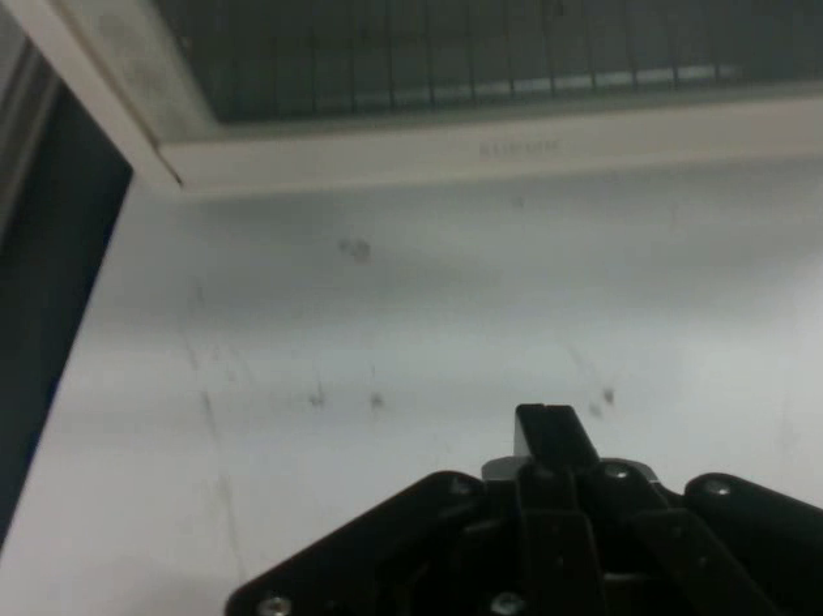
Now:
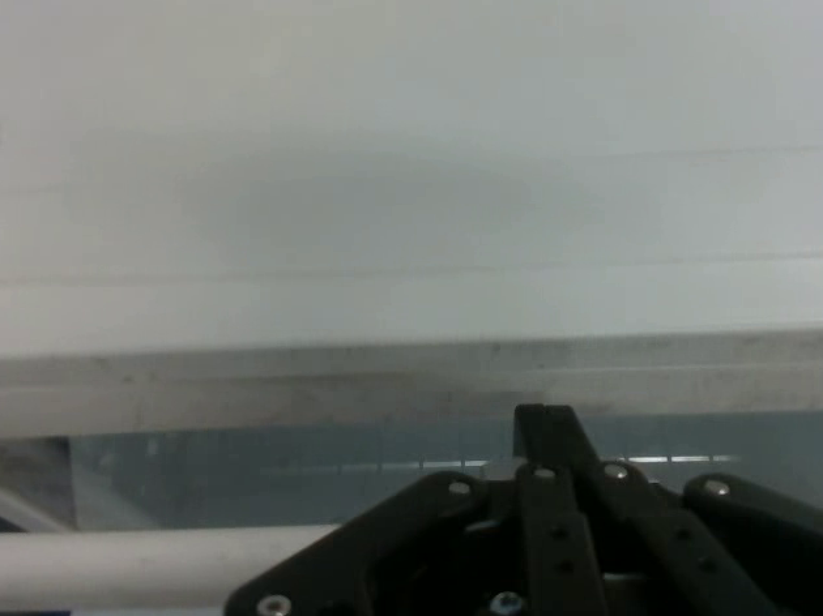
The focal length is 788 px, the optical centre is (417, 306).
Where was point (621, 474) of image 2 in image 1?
on the gripper
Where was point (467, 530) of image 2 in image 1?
moved
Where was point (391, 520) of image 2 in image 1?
on the gripper
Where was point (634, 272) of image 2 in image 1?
out of view
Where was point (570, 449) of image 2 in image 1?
on the gripper
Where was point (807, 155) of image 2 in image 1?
out of view
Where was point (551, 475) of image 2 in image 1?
on the gripper
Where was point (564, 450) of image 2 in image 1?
on the gripper
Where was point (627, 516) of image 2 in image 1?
on the gripper
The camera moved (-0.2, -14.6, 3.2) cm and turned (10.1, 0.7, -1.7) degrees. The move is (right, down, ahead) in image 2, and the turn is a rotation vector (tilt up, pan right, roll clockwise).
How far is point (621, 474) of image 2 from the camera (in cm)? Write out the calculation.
Same point in image 1: it moves with the camera, so can't triangulate
Depth by eye ≈ 13.7 cm
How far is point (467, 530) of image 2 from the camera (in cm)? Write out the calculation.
Same point in image 1: it moved, so can't triangulate
Depth by eye ≈ 12.7 cm
